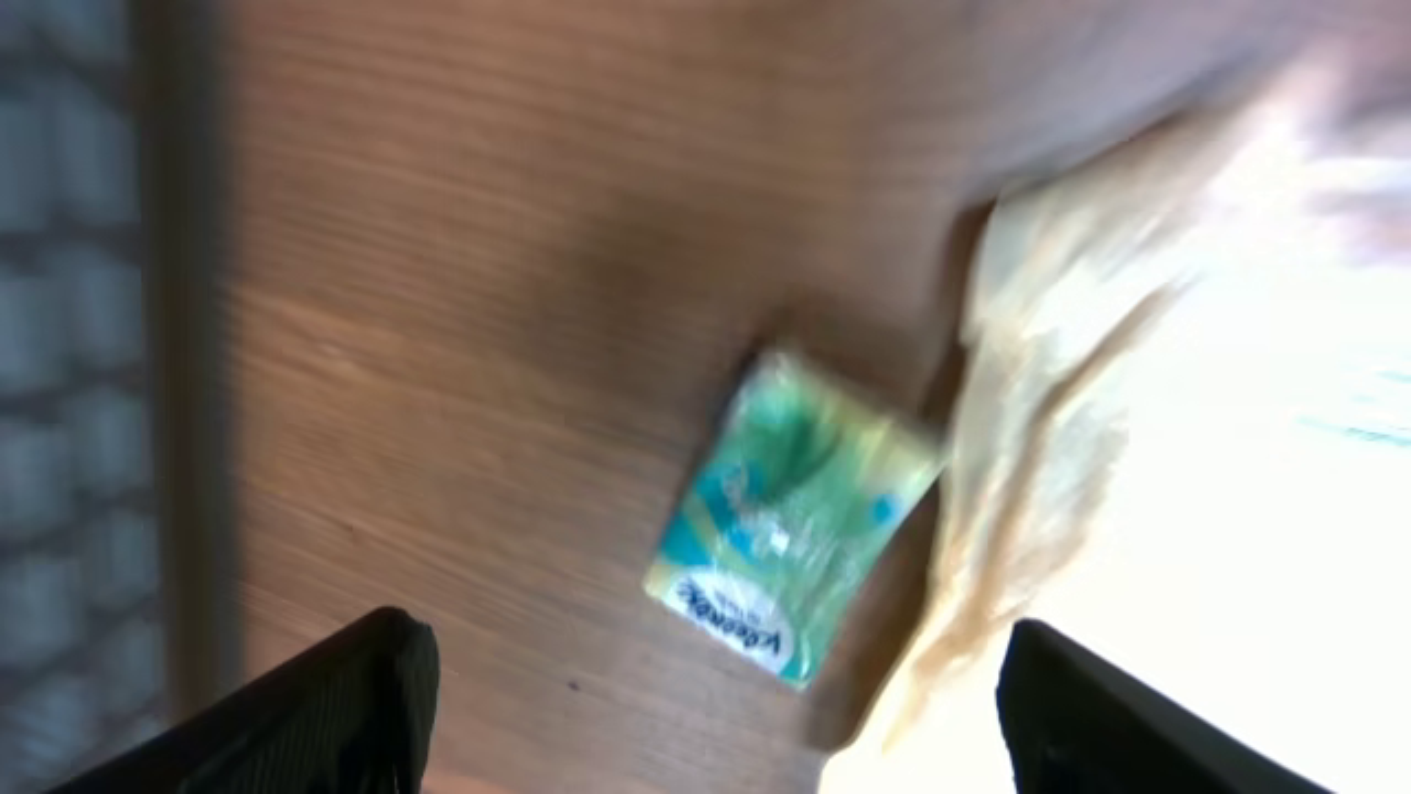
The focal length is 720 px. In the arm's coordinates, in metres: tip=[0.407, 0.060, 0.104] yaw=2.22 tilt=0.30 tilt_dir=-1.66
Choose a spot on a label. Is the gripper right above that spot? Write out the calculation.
Label: pixel (717, 598)
Going straight down, the gripper lands at: (777, 461)
Offset right in the picture ~ -0.014 m
Offset up in the picture ~ -0.038 m
Picture right, in the arm's axes = (cos(yaw), sin(yaw)) = (cos(2.22), sin(2.22)) = (-0.605, 0.797)
Picture up, in the arm's axes = (-sin(yaw), cos(yaw)) = (-0.797, -0.605)
Move = offset right * picture right + offset up * picture up = -0.014 * (-0.605, 0.797) + (-0.038) * (-0.797, -0.605) = (0.039, 0.012) m
New position = tip + move = (0.407, 0.060) + (0.039, 0.012) = (0.446, 0.072) m
Distance to move = sqrt(0.039**2 + 0.012**2) = 0.041 m
Lined up (within 0.02 m)? 0.041 >= 0.02, so no
